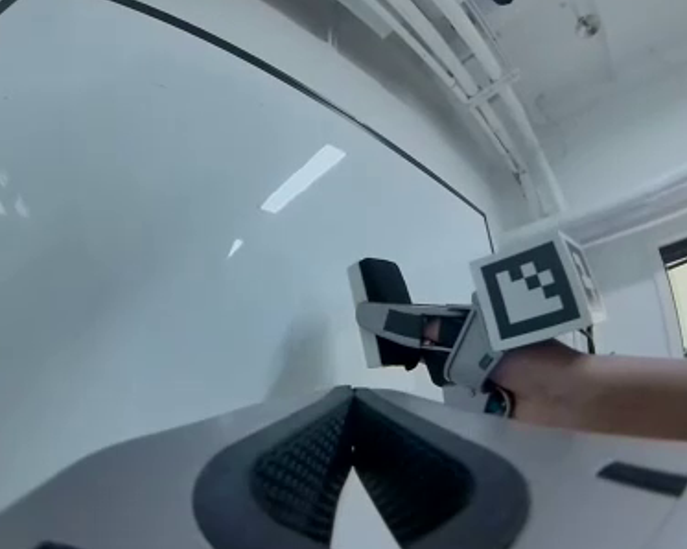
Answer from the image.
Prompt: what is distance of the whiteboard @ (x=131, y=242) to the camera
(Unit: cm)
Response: 21.9 cm.

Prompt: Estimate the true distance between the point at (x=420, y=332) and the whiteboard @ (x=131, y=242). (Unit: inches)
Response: Best guess: 10.4 in.

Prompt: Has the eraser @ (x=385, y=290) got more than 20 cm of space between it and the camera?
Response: yes

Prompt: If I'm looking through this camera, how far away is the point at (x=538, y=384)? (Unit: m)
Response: Looks like 0.164 m.

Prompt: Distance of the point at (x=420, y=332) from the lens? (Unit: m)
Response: I'd say 0.215 m.

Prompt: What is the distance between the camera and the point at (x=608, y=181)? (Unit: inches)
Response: Around 63.0 in.

